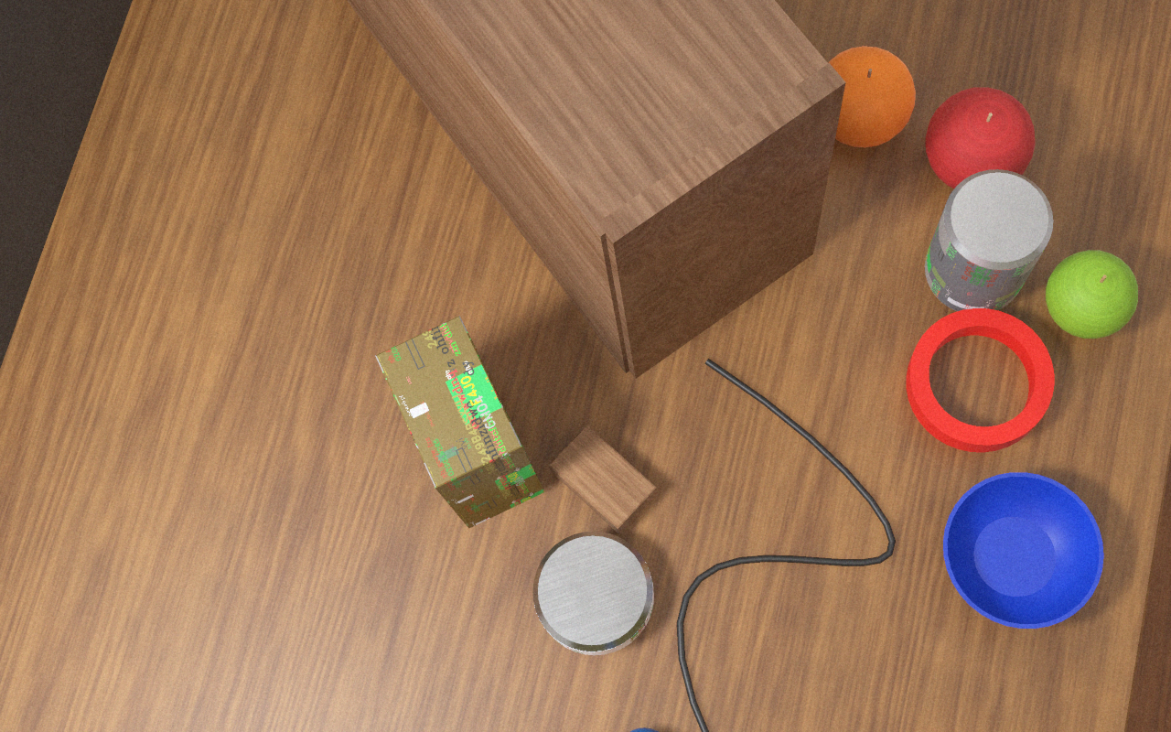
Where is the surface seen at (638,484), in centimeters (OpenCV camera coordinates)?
(3.8, 8.5, 113.8)

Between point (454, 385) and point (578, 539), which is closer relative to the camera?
point (454, 385)

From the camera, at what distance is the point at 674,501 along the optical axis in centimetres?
116.0

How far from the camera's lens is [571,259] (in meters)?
1.069

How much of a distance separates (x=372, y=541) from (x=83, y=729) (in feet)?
0.812

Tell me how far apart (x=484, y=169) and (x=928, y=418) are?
1.229 feet

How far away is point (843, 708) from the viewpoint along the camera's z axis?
111.1cm

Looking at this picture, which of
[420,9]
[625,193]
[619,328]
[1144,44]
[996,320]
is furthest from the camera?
[1144,44]

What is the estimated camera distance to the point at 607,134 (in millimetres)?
924

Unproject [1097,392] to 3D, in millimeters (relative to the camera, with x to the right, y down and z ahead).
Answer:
(375, 20, 1159)

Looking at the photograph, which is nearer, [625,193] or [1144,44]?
[625,193]

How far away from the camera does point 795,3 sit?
4.142 ft

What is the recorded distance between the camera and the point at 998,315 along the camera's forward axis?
1.155 meters

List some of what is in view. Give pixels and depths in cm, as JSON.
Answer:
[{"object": "bowl", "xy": [1023, 550], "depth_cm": 112.8}]

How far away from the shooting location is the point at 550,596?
3.650 ft

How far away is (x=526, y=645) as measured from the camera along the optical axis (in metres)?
1.139

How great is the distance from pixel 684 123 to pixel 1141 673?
1356 millimetres

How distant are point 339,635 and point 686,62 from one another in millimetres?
496
